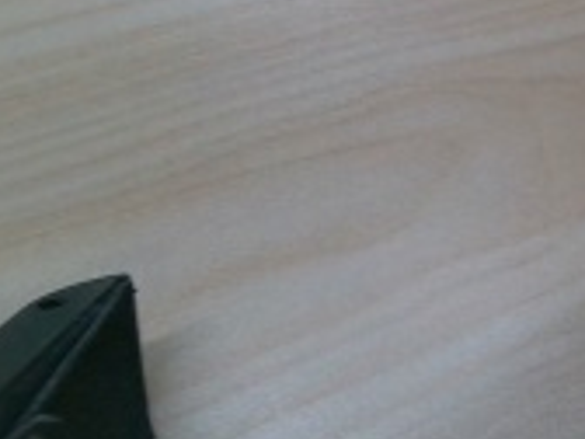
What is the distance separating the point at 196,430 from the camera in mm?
103

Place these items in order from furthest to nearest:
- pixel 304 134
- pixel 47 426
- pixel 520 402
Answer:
pixel 304 134 → pixel 520 402 → pixel 47 426

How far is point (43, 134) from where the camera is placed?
0.416 feet

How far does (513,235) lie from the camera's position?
11.7cm

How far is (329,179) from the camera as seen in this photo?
0.122m

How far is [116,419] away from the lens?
0.267 ft

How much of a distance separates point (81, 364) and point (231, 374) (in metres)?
0.036

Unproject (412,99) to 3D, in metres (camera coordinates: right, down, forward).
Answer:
(0.021, -0.021, 0.130)

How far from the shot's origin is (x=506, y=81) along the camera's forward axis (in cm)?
13.1

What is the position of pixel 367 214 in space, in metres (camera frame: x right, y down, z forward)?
(0.012, -0.001, 0.119)

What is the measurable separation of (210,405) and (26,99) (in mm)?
60

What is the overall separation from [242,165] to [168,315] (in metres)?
0.027

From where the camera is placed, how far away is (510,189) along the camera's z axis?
0.121 metres

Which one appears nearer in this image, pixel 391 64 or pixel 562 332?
pixel 562 332

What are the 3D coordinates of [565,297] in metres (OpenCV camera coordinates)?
(0.042, 0.012, 0.111)

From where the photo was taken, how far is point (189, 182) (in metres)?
0.122

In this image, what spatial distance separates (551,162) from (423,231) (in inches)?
1.03

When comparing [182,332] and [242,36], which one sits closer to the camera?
[182,332]

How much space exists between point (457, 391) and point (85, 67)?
0.081 m

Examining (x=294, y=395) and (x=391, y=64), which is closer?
(x=294, y=395)

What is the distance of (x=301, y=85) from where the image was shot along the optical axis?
131 mm

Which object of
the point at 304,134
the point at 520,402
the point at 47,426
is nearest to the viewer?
the point at 47,426

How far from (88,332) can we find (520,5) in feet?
0.337
